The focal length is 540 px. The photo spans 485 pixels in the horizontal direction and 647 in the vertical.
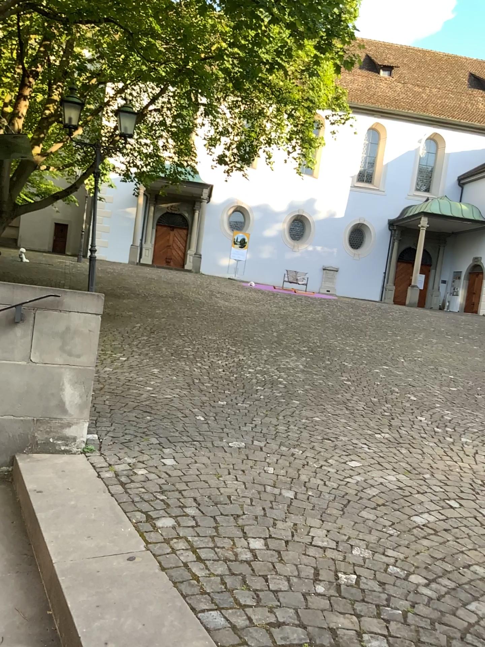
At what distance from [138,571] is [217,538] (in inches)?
17.0

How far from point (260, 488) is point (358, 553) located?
2.32 feet

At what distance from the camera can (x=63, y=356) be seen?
3.06 metres

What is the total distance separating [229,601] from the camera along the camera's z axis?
1789mm

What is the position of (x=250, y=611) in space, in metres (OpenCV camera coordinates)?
(0.03, 0.96, 1.75)

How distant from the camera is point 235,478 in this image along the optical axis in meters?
2.96

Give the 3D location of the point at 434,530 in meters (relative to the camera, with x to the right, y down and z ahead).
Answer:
(0.94, 1.04, 2.63)

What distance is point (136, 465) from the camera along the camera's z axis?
2.95m

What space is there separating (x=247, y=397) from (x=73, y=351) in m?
2.13

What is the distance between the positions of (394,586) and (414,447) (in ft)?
6.90

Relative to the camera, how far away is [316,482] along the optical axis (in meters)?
3.05

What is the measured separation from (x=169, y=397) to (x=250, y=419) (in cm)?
76

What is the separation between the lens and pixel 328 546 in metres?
2.31

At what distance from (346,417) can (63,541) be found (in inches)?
121

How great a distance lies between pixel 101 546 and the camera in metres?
2.03

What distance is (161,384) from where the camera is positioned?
4.88m

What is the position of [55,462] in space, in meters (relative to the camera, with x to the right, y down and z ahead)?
(-0.98, 0.77, 2.86)

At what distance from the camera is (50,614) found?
5.86 feet
